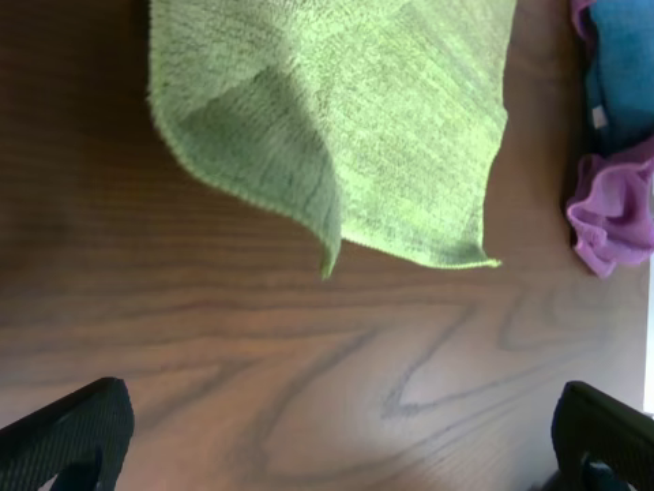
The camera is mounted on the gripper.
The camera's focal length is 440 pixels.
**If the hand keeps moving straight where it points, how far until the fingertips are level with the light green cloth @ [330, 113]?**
139 millimeters

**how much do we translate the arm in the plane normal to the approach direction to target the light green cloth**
Left by 3 millimeters; up by 37 millimeters

